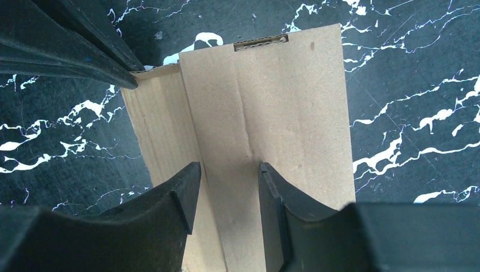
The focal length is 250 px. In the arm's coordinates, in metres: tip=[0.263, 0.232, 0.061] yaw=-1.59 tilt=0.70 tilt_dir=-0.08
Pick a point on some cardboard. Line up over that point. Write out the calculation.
Cardboard: pixel (262, 85)
Spot straight below the gripper: (227, 167)
Error right in the picture ≈ 0.020 m
Error up in the picture ≈ 0.048 m
Picture right, in the arm's axes = (cos(yaw), sin(yaw)) = (cos(-1.59), sin(-1.59)) = (-0.019, -1.000)
Picture up, in the arm's axes = (-sin(yaw), cos(yaw)) = (1.000, -0.019)
Move = error right × picture right + error up × picture up = 0.020 × (-0.019, -1.000) + 0.048 × (1.000, -0.019) = (0.048, -0.021) m
Goal = tip + move = (0.263, 0.232) + (0.048, -0.021) = (0.311, 0.211) m
Distance to move = √(0.048² + (-0.021)²) = 0.052 m
Lined up before the move (within 0.02 m)? 0.052 ≥ 0.02, so no
